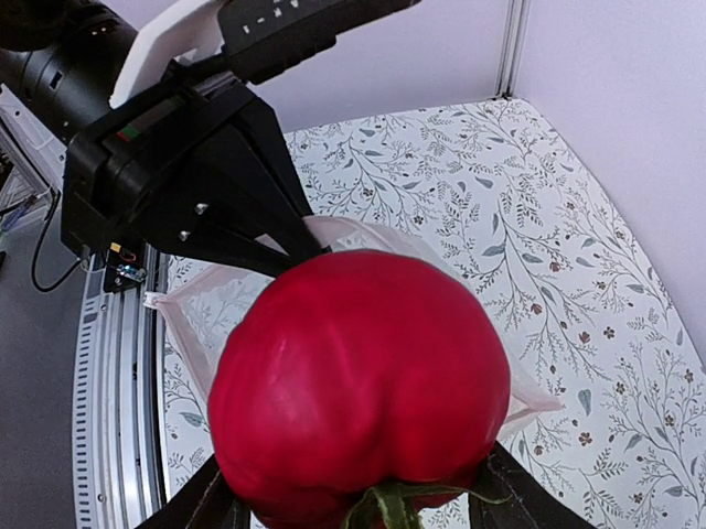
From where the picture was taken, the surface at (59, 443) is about 36 centimetres away.
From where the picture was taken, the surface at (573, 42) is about 49 centimetres away.
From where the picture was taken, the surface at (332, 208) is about 54 centimetres away.
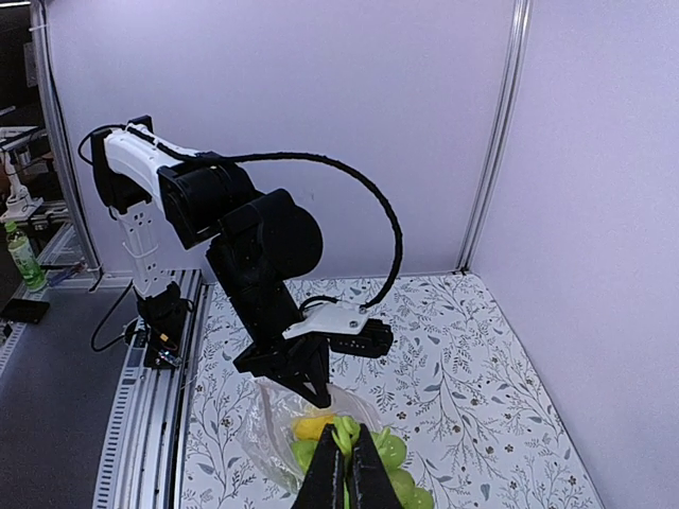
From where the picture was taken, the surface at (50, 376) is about 56 centimetres away.
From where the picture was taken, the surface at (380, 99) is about 72 centimetres away.
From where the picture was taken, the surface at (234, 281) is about 32 centimetres away.
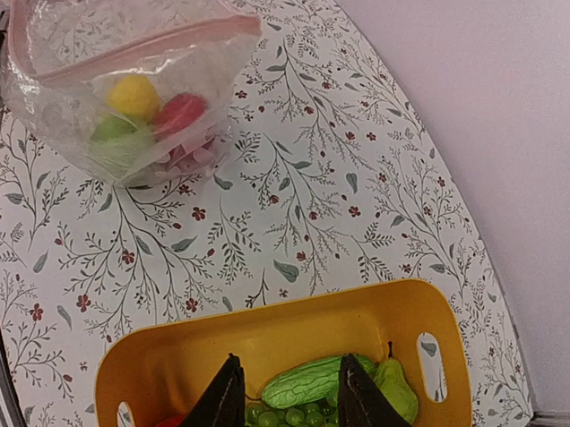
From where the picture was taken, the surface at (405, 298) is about 28 centimetres away.
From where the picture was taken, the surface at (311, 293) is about 34 centimetres away.
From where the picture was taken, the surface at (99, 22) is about 42 centimetres away.
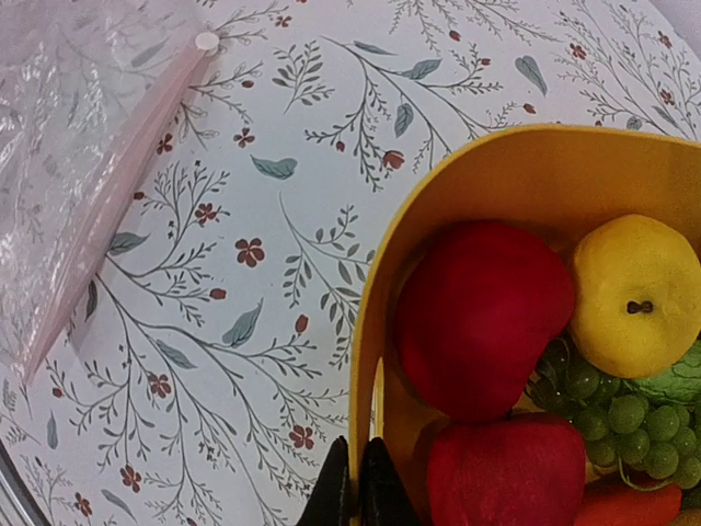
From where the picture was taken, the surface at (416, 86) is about 21 centimetres away.
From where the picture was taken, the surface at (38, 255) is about 20 centimetres away.
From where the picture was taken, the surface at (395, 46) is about 21 centimetres away.
